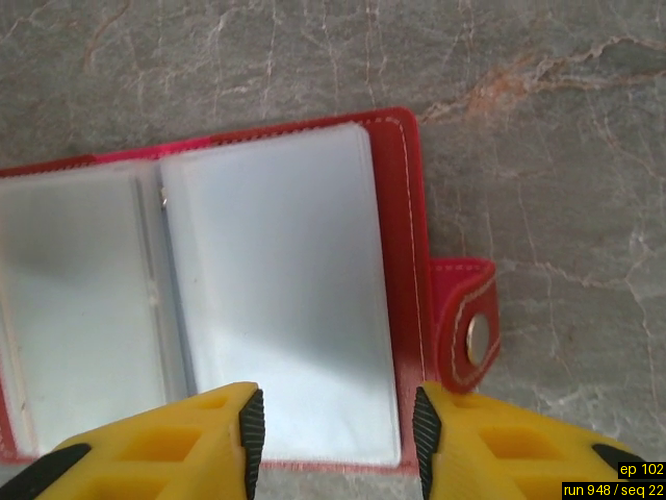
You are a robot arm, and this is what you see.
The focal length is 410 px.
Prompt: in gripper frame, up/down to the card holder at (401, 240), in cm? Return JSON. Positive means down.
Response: {"down_cm": -2.7}

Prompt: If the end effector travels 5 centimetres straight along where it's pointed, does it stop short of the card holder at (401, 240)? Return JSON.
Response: {"value": false}

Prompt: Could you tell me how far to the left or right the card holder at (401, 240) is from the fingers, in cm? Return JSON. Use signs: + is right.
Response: {"right_cm": 1.6}

